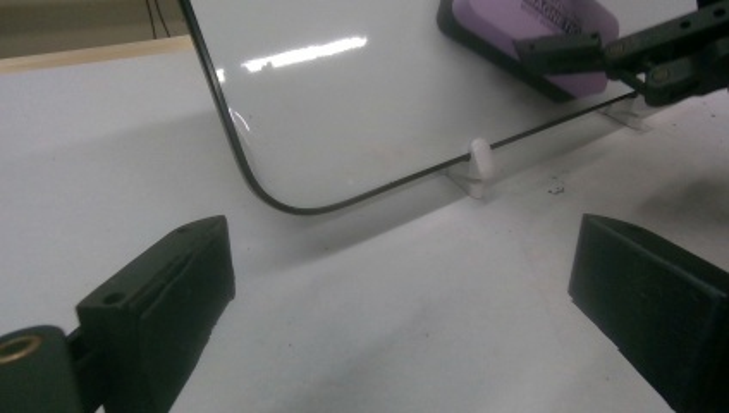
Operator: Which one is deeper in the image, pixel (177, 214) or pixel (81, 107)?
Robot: Pixel (81, 107) is further.
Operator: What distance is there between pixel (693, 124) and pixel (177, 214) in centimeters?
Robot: Close to 38.6 cm.
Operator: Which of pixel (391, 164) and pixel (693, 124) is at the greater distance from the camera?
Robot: Pixel (693, 124), by depth.
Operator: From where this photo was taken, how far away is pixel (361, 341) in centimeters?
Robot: Approximately 15.6 cm.
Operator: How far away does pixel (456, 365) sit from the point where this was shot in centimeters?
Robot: That's 15.0 cm.
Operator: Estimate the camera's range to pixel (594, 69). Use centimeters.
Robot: Estimated at 17.4 cm.
